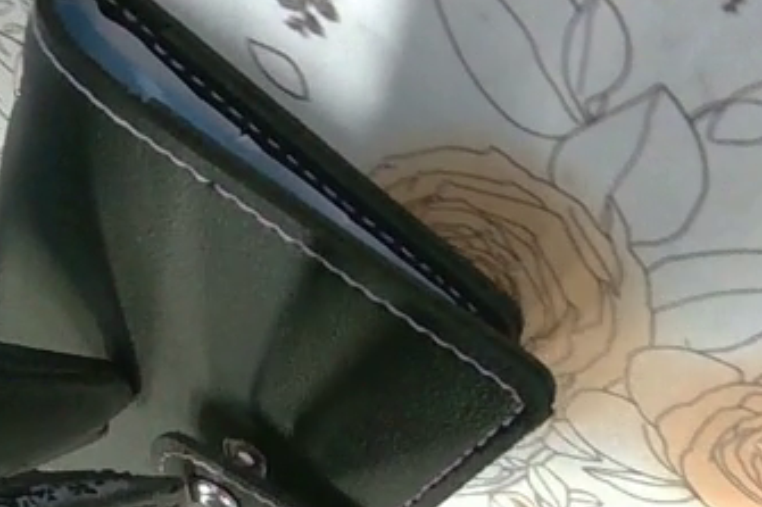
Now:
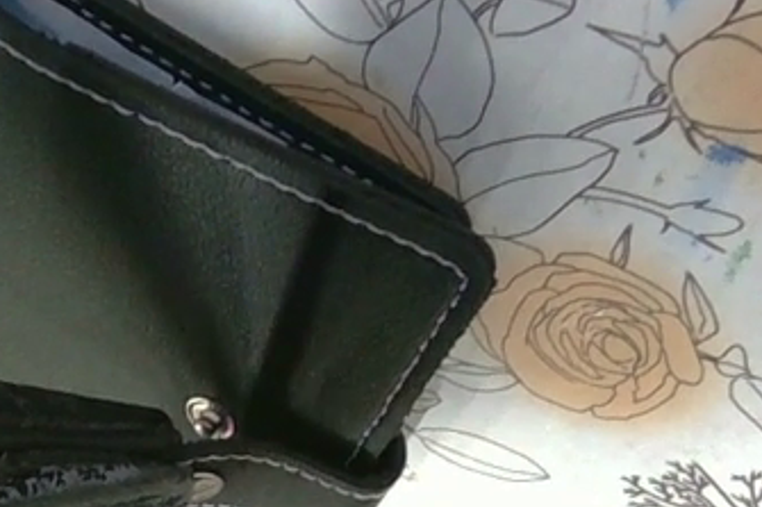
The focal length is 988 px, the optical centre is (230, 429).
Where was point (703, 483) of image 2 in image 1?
out of view
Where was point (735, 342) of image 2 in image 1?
out of view
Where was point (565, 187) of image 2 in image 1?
out of view
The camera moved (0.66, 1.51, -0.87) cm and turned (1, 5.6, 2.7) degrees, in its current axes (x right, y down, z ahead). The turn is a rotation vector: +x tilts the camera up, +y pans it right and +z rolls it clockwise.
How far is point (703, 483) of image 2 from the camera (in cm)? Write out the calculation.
Match in image 1: out of view, so can't triangulate
Depth ≈ 13.5 cm
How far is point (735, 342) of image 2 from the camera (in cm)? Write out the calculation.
Match in image 1: out of view, so can't triangulate
Depth ≈ 11.7 cm
